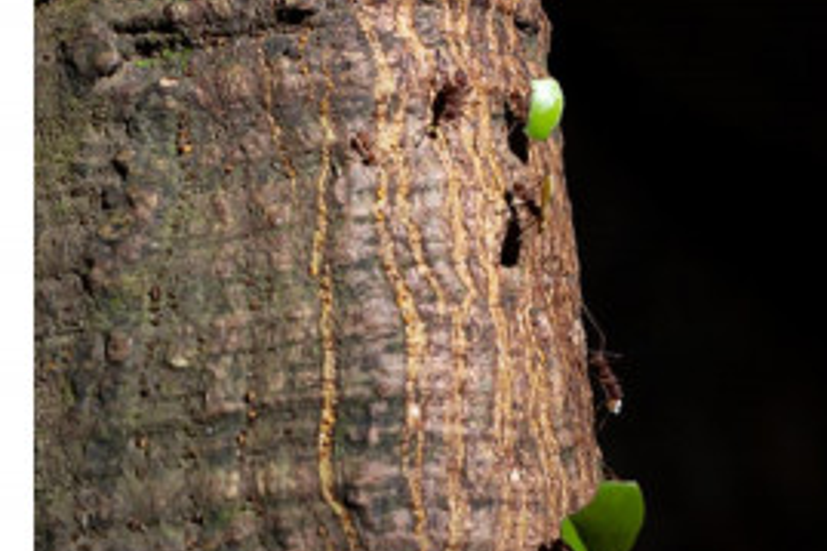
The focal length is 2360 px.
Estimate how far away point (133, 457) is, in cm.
22.9
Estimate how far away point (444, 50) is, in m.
0.24
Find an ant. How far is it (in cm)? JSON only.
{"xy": [604, 370], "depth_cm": 27.5}
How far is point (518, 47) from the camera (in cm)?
25.1
